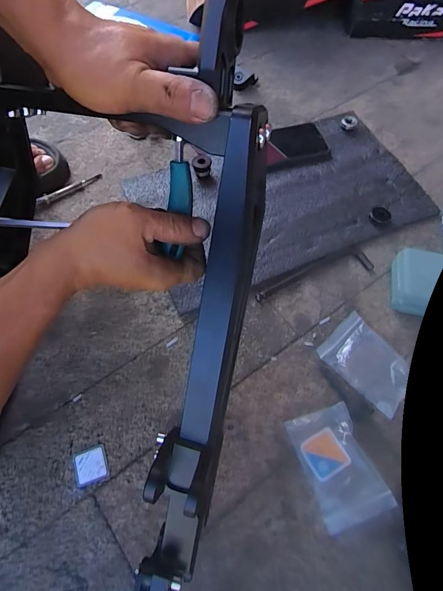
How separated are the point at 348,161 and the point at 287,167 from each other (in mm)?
106

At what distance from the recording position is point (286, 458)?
0.408 meters

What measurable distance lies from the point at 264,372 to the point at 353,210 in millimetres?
291

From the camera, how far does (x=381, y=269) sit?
0.517m

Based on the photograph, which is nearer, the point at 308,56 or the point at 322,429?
the point at 322,429

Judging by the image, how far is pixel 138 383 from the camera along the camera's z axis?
1.426ft

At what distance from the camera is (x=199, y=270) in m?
0.304

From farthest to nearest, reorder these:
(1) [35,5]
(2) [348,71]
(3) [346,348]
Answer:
(2) [348,71] > (3) [346,348] > (1) [35,5]

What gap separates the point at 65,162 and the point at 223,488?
52.1 centimetres

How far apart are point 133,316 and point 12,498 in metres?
0.234

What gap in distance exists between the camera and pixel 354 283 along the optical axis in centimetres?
50.4

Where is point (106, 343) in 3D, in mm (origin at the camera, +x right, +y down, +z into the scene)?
(-146, 61, 455)

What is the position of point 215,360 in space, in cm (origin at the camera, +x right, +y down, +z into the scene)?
(-0.5, 4.8, 26.3)

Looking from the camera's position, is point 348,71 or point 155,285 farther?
point 348,71

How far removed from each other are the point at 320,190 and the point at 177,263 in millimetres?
362

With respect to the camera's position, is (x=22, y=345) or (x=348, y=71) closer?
(x=22, y=345)

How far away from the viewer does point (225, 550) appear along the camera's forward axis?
0.369m

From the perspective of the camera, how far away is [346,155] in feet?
1.975

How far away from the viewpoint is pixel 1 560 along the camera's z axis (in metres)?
0.355

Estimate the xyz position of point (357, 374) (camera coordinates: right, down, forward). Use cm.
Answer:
(17.0, 9.8, 44.7)

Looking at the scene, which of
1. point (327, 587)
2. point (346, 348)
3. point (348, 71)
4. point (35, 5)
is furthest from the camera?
point (348, 71)

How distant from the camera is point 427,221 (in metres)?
0.552

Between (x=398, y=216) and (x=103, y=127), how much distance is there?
19.90 inches
